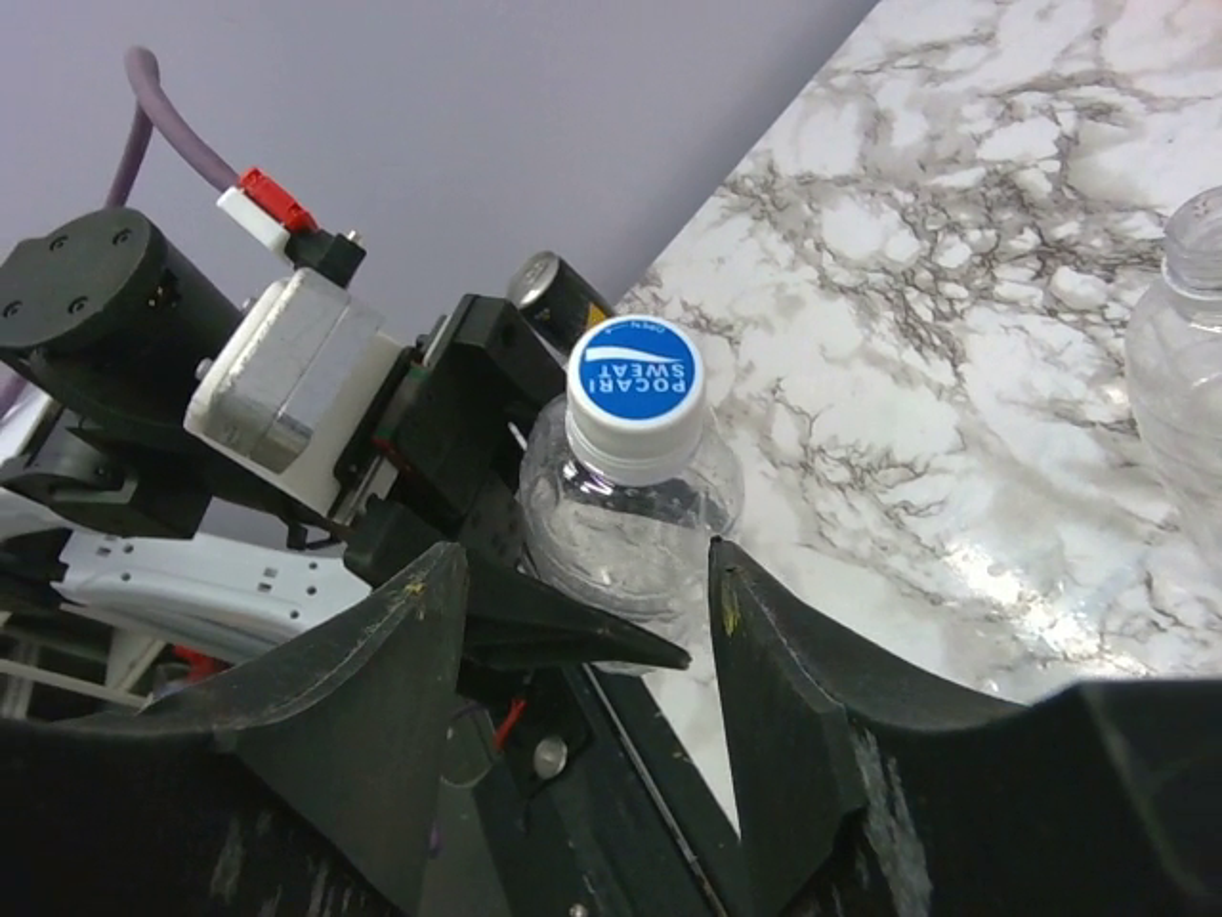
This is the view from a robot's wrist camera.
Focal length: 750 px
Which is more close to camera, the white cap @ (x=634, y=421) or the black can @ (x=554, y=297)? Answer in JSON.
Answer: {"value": "white cap"}
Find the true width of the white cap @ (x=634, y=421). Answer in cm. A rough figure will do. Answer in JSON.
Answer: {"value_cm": 3}
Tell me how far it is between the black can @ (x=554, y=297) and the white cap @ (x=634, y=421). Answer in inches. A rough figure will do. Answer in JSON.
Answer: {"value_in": 17}
